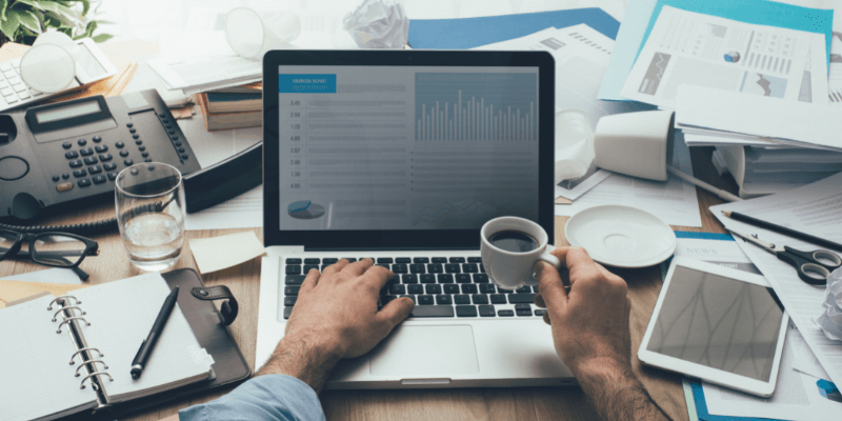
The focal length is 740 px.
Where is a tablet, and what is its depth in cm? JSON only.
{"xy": [717, 327], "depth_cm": 70.5}
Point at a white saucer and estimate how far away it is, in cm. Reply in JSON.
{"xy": [621, 236], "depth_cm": 82.3}
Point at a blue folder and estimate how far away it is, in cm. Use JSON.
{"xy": [502, 28], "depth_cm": 121.5}
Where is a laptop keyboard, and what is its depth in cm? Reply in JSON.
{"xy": [429, 286], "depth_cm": 74.3}
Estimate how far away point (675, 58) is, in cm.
105.2
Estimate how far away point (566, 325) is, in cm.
65.5
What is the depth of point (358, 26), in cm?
101.2
